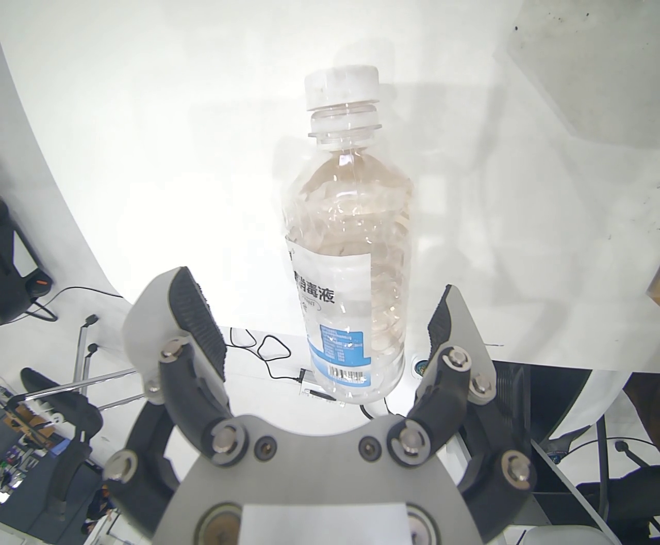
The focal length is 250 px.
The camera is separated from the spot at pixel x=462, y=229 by 14.7 cm.
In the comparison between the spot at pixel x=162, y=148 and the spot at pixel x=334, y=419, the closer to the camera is the spot at pixel x=162, y=148.
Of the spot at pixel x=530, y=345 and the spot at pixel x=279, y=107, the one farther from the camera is the spot at pixel x=530, y=345.
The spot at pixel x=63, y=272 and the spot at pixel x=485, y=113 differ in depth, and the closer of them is the spot at pixel x=485, y=113.
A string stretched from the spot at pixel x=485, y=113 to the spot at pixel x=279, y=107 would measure 10.6 cm.
